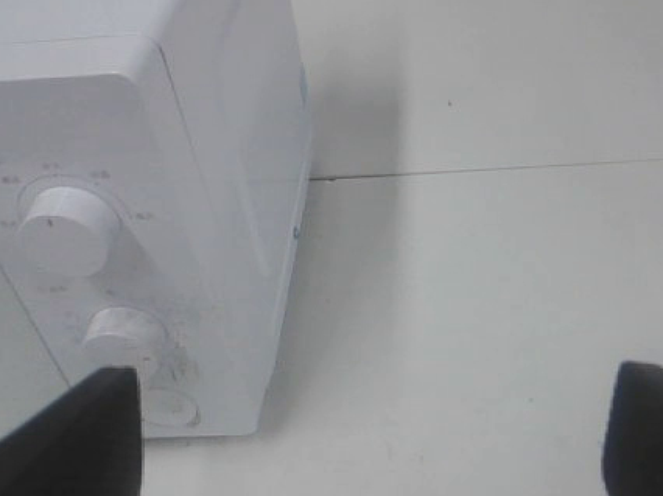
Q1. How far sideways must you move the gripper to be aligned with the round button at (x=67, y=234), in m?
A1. Left by 0.121 meters.

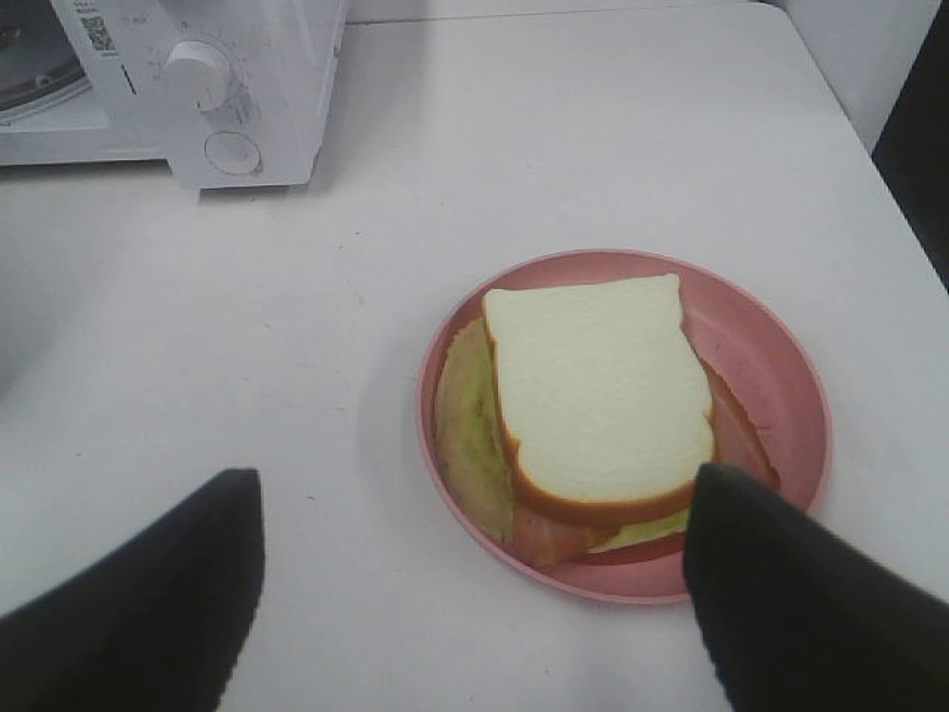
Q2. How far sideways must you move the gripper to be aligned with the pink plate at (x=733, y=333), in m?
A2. Right by 0.154 meters.

